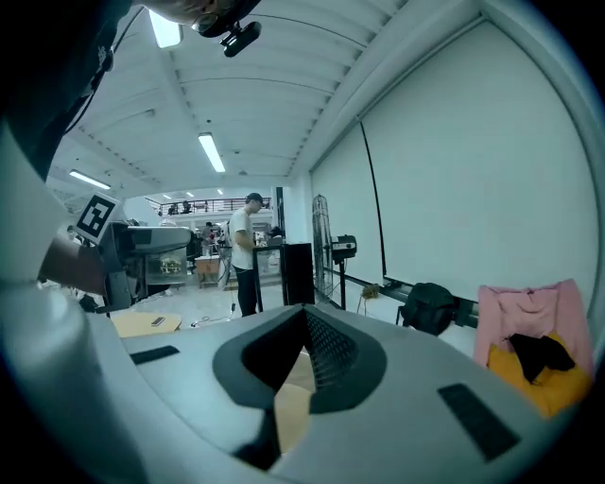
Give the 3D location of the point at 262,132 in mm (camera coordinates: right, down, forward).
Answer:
(-772, -1799, 2123)

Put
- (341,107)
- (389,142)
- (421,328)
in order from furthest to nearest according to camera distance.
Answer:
(341,107), (389,142), (421,328)

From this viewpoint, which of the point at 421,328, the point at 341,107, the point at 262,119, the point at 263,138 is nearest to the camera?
the point at 421,328

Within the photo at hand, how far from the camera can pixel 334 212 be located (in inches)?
94.94

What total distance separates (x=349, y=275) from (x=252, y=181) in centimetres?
356.4

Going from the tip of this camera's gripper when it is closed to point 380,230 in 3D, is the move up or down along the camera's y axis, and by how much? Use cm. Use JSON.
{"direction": "up", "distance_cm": 11.4}

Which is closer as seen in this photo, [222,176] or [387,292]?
[387,292]

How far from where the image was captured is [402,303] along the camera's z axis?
4.198ft

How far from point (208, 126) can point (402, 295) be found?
11.741 ft

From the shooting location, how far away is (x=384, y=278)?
1495 mm

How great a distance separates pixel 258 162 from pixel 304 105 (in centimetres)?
188.7

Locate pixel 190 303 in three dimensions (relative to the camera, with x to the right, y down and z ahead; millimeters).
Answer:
(-2249, 1328, 2160)

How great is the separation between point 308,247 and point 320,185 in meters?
1.52

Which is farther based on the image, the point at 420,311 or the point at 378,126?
the point at 378,126

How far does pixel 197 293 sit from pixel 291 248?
9.095 feet

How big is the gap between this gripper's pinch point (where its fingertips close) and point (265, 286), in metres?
1.64

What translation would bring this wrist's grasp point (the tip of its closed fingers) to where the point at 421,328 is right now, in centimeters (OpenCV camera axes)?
(85.8, 63.8, 66.9)

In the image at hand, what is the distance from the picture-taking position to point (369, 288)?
152.8 centimetres

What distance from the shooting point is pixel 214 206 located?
15.157 ft

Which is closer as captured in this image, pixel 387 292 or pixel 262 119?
pixel 387 292

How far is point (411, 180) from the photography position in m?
1.07

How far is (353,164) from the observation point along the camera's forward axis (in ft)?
5.95

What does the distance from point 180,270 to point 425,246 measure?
1.48 m

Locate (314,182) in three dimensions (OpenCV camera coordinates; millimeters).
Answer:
(175, -1177, 3073)

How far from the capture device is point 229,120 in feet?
5.50

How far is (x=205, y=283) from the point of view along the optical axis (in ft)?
10.30

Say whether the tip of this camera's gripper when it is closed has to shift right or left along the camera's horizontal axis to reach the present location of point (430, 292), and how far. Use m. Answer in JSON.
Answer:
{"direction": "right", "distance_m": 0.950}
